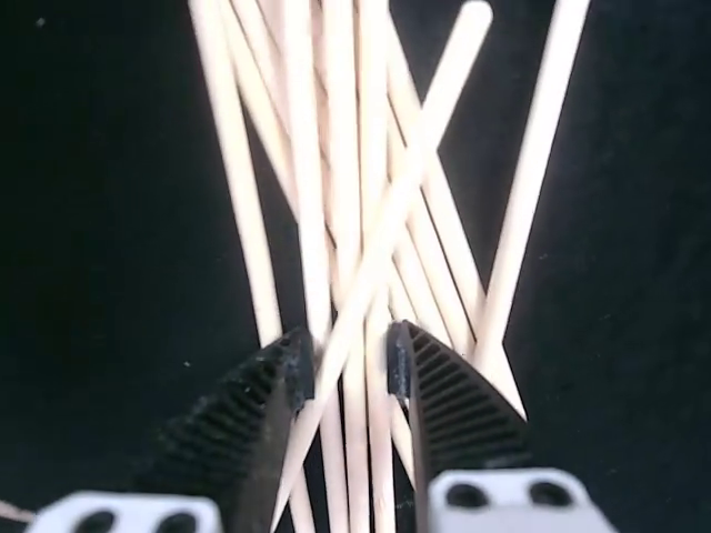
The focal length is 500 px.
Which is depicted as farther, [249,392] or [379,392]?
[379,392]

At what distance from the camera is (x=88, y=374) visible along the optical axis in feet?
0.426

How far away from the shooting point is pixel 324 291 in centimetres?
12.6

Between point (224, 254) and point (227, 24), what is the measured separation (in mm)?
50

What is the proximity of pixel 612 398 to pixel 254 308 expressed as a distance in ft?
0.331

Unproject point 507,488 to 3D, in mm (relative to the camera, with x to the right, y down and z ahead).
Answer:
(21, 33, 76)

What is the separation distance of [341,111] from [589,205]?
63 mm

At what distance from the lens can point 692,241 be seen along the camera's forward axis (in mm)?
124

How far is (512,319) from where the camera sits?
0.427ft

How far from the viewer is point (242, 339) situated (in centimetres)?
12.8

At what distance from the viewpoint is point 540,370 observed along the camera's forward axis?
0.446 ft

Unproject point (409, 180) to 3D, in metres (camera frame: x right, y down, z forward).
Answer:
(0.010, -0.020, 0.118)

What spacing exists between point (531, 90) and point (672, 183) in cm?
4.1

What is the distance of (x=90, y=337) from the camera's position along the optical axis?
0.126 meters

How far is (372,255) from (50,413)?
0.314 feet

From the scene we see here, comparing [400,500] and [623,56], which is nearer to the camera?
[623,56]

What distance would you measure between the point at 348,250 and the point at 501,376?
0.054 metres

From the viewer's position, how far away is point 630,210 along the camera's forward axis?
0.121 metres

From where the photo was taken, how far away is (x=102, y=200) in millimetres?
115

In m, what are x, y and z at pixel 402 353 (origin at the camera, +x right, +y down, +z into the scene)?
(0.008, 0.020, 0.116)

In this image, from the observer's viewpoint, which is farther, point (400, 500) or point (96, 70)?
point (400, 500)
